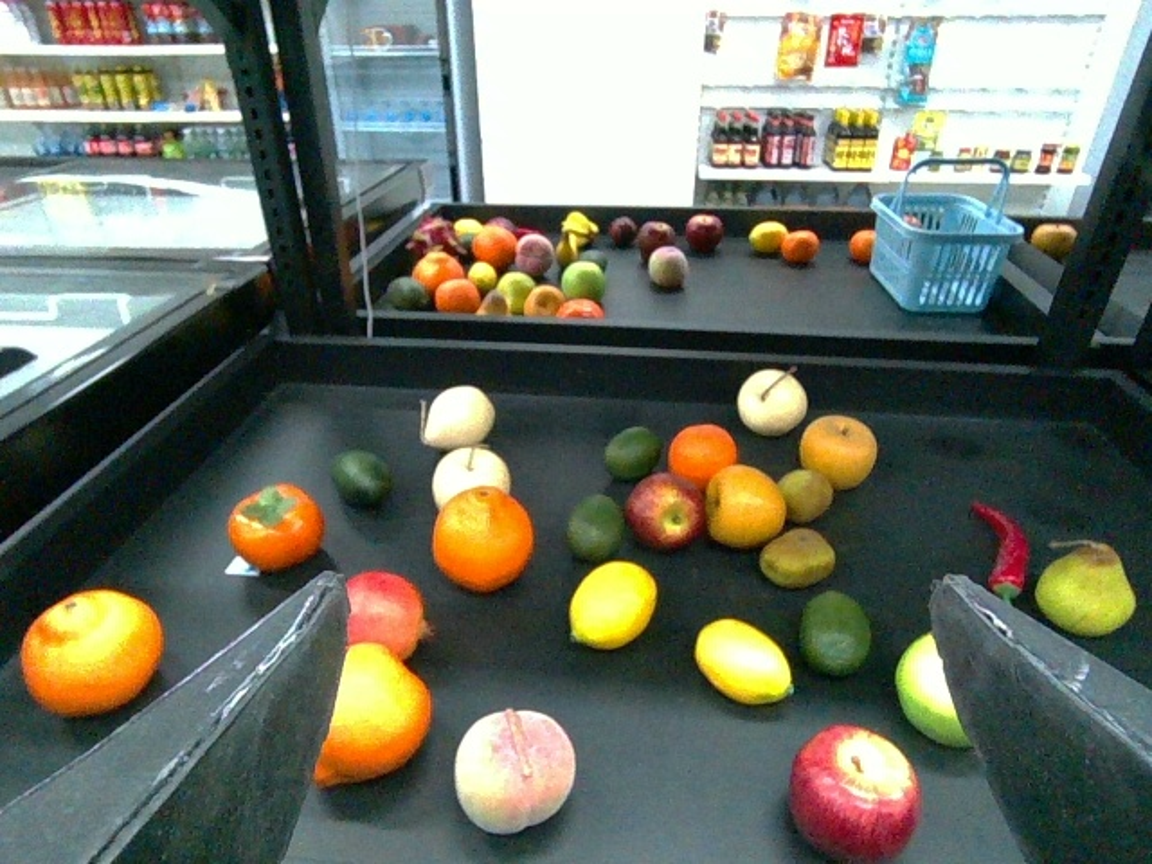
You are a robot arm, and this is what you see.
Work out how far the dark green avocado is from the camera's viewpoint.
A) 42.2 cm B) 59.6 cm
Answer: B) 59.6 cm
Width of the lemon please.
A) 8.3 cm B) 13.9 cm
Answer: A) 8.3 cm
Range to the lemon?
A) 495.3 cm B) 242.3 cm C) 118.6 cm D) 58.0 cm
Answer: D) 58.0 cm
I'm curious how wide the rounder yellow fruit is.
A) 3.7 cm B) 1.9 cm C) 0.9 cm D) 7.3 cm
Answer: D) 7.3 cm
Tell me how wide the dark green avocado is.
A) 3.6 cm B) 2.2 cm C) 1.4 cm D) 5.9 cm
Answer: D) 5.9 cm
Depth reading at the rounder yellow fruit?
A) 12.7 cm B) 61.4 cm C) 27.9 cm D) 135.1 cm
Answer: B) 61.4 cm
